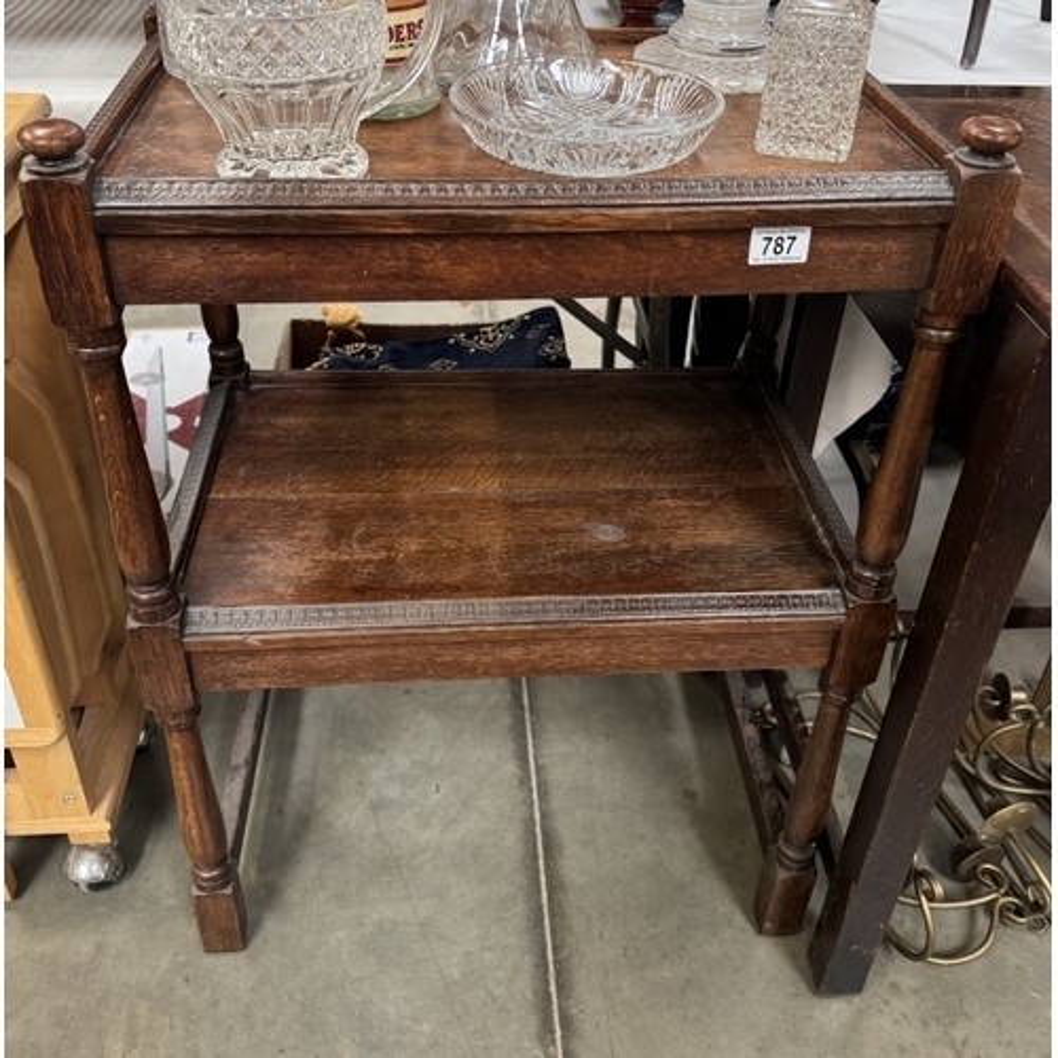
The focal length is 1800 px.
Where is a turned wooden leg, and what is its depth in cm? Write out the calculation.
Location: (161, 640)
Opposite edges: (94, 335), (229, 949)
Size in pixels = sqrt((229 - 94)^2 + (949 - 335)^2) = 629 px
True size: about 47.8 cm
Depth = focal length * true size / size in pixels = 1800 * 47.8 / 629 = 136.8 cm
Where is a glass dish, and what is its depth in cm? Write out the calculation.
Location: (587, 115)
Opposite edges: (455, 111), (718, 119)
Size in pixels = sqrt((718 - 455)^2 + (119 - 111)^2) = 263 px
True size: about 19.8 cm
Depth = focal length * true size / size in pixels = 1800 * 19.8 / 263 = 135.5 cm
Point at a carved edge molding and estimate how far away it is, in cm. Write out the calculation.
Location: (521, 191)
Opposite edges: (96, 197), (953, 191)
Size in pixels = sqrt((953 - 96)^2 + (197 - 191)^2) = 857 px
True size: about 58.2 cm
Depth = focal length * true size / size in pixels = 1800 * 58.2 / 857 = 122.2 cm
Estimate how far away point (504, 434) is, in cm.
158.3
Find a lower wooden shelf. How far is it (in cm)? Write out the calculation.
Location: (502, 530)
Opposite edges: (172, 530), (845, 530)
Size in pixels = 845 - 172 = 673 px
True size: about 55.0 cm
Depth = focal length * true size / size in pixels = 1800 * 55.0 / 673 = 147.1 cm
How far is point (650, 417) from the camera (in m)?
1.621
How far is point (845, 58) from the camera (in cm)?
128.8
